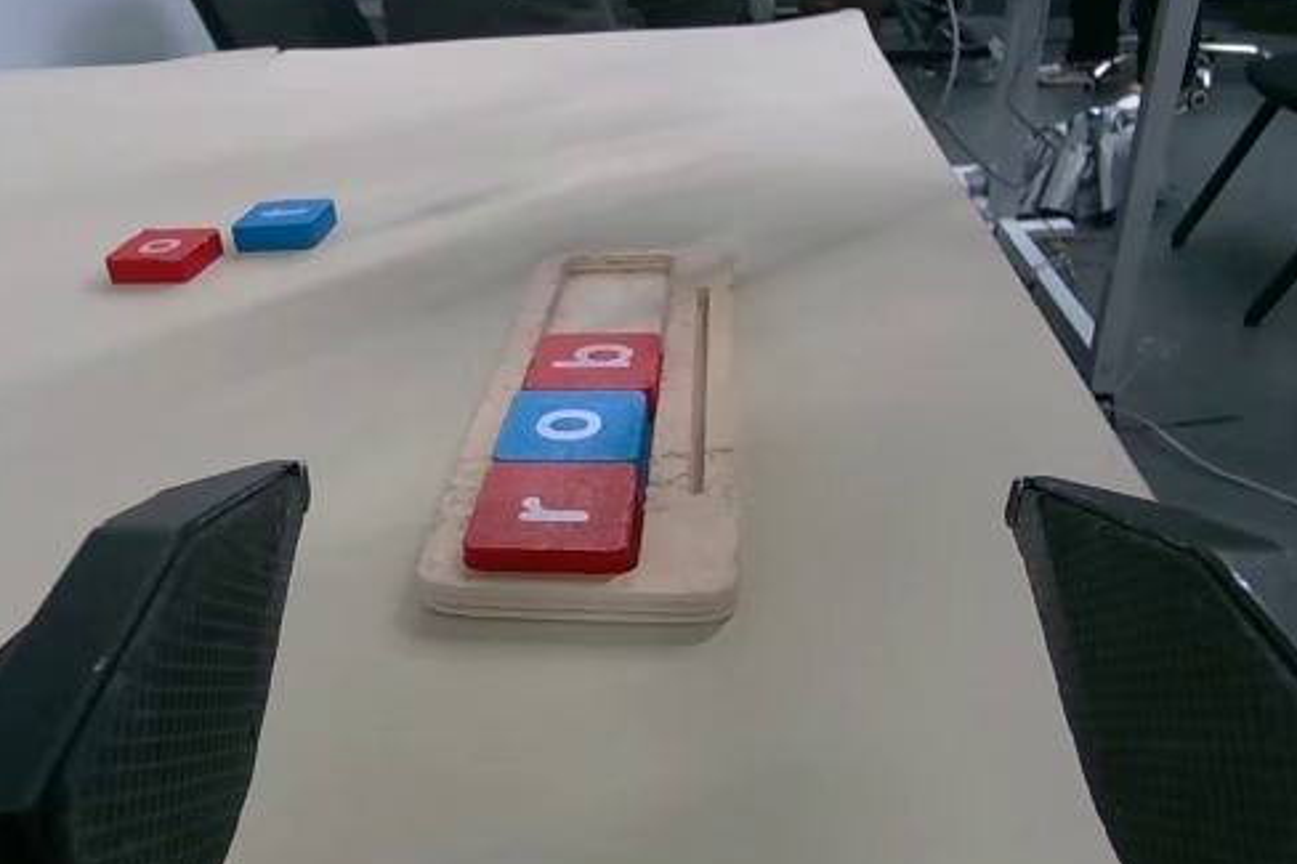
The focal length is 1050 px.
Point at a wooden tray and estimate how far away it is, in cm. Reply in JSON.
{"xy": [681, 580], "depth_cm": 19.0}
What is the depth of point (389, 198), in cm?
43.4
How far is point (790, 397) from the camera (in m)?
0.26
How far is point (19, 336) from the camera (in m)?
0.34
